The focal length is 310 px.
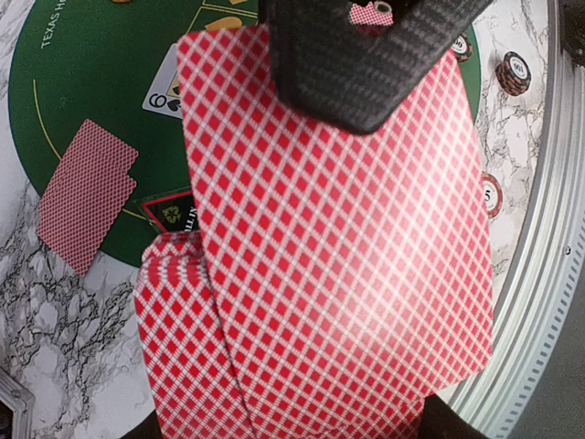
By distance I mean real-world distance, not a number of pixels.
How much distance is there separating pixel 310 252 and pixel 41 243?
259 millimetres

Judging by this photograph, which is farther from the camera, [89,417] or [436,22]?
[89,417]

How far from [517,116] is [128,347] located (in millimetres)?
426

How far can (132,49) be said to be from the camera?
0.678ft

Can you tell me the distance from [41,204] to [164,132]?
126mm

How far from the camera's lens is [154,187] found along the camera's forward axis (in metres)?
0.209

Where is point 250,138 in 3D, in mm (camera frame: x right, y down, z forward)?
(-8, -15, 51)

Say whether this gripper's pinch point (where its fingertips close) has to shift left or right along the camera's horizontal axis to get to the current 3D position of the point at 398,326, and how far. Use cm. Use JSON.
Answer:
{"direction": "right", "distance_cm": 2.0}

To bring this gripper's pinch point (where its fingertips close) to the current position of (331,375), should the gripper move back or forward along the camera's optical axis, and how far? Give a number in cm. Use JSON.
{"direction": "back", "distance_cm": 3.4}

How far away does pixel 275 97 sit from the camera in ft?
0.166

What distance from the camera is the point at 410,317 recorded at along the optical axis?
0.060 m

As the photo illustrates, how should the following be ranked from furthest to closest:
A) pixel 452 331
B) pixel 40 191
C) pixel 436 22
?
pixel 40 191, pixel 452 331, pixel 436 22

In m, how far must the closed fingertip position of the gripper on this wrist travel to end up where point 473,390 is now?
0.256

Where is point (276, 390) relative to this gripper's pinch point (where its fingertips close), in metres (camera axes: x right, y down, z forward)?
(-0.005, -0.020, -0.036)

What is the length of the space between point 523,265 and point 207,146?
1.050 ft

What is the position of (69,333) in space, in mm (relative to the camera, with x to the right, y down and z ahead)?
(-190, 89, 198)

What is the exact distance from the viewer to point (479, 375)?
0.245m

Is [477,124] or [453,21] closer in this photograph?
[453,21]

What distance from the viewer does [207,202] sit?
0.051 meters

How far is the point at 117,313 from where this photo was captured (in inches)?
8.05

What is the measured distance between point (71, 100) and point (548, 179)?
0.476 metres

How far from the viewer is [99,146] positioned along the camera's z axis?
20.3cm

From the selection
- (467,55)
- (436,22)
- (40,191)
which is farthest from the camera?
(467,55)

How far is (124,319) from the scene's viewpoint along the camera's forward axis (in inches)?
8.08

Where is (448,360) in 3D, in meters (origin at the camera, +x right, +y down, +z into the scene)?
(0.036, 0.032, 0.063)

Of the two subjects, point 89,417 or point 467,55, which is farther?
point 467,55

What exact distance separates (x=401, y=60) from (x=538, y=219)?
1.045 ft
